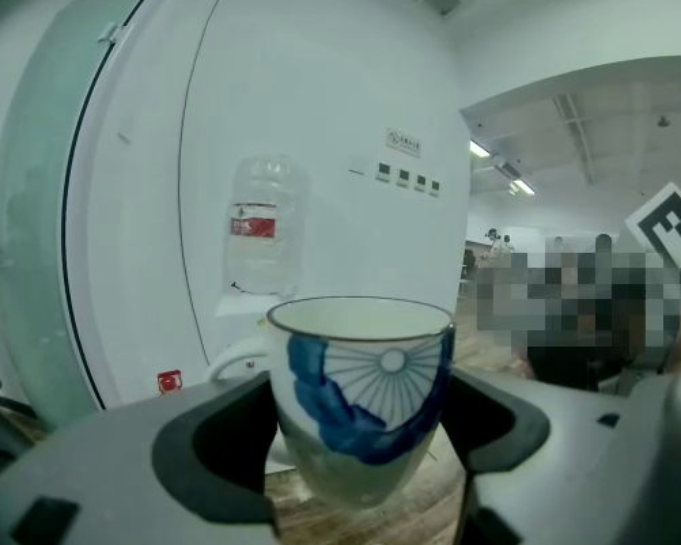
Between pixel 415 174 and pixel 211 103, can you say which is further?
pixel 415 174

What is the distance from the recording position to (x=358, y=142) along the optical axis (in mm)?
898

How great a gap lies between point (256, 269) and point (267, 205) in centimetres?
19.7

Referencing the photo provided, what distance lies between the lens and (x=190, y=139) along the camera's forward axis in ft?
2.02

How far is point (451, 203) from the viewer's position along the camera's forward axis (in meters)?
1.23

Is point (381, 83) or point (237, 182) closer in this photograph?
point (237, 182)

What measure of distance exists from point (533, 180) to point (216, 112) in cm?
701.8

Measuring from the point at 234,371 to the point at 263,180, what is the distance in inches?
24.13

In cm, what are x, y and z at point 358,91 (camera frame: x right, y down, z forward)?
(7.2, -92.4, 83.7)

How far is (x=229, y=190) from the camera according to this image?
2.374 feet

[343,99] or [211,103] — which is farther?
[343,99]

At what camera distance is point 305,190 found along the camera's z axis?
65.6 cm

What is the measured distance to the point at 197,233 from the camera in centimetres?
70.4

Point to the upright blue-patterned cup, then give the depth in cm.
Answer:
(360,382), 6.5 cm

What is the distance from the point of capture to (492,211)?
464.8 centimetres

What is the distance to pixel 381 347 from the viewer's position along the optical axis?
0.07 meters

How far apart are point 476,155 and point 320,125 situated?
4.18m

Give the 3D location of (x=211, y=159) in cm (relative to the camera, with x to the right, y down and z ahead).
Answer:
(-50.5, -42.9, 66.9)
